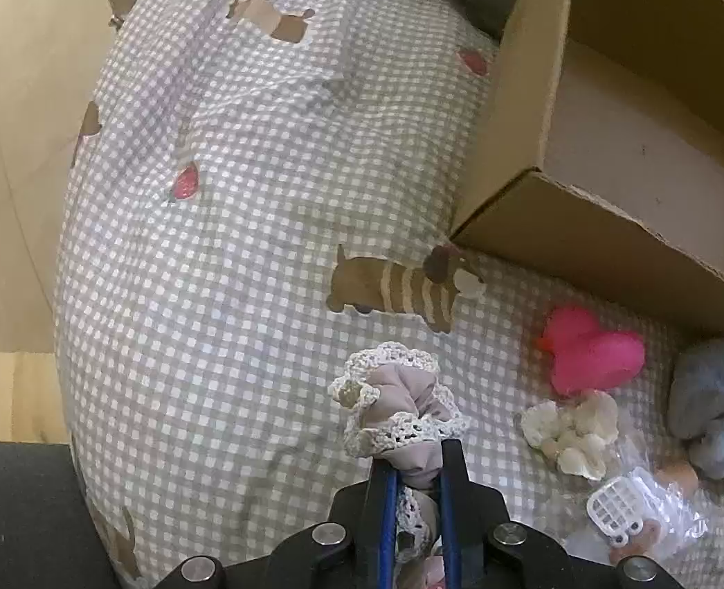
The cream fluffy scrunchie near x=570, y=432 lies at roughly 16.3cm from the camera.
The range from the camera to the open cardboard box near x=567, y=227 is 14.0cm.
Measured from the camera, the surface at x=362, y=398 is 10.5cm away.
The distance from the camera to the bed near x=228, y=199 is 20.0cm.
